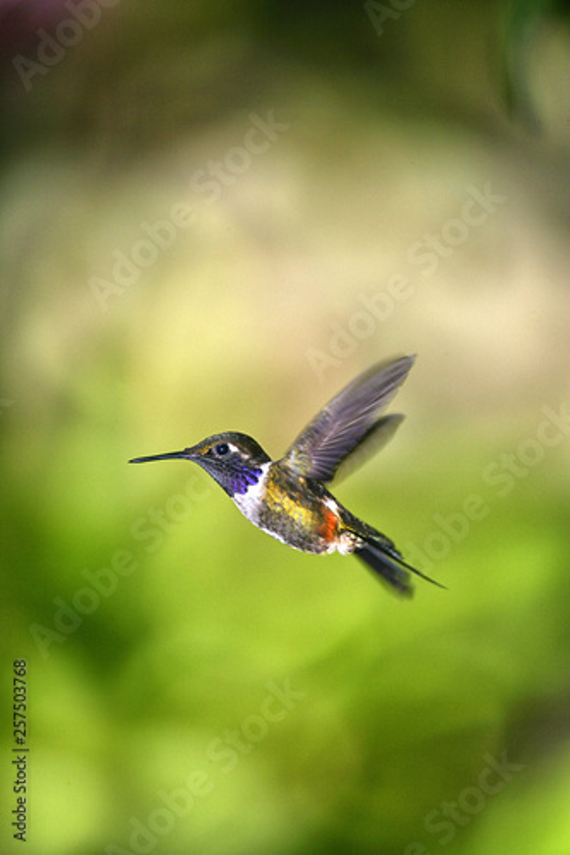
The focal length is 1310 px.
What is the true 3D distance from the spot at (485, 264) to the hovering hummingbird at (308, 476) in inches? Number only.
4.1
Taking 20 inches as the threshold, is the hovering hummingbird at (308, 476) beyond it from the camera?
No.
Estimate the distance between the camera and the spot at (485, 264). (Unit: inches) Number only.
13.8
